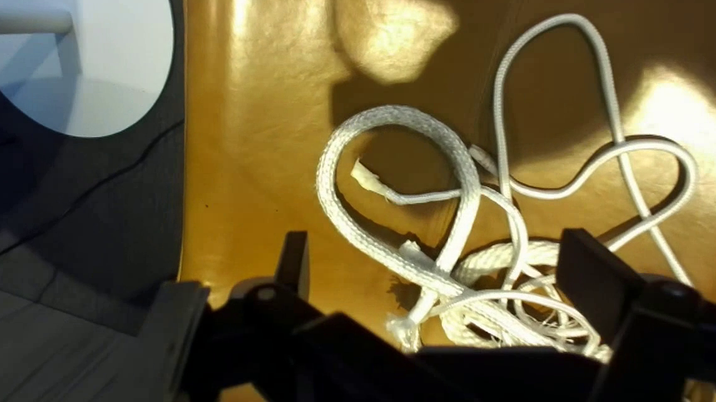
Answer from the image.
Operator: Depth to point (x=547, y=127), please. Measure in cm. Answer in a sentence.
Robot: From the lens, point (x=547, y=127) is about 31.6 centimeters away.
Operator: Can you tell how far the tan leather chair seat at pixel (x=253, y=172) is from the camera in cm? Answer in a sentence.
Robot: The tan leather chair seat at pixel (x=253, y=172) has a depth from the camera of 36.6 centimeters.
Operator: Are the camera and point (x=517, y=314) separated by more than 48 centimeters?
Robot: No.
